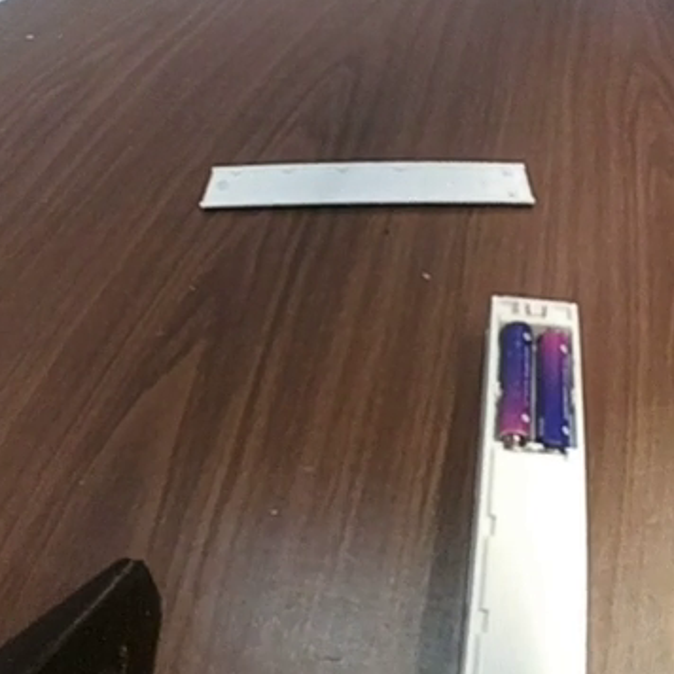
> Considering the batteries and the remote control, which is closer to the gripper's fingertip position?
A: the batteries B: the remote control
B
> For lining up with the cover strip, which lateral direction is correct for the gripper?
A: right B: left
B
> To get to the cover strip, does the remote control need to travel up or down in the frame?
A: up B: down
A
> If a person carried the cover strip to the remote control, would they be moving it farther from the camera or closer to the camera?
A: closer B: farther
A
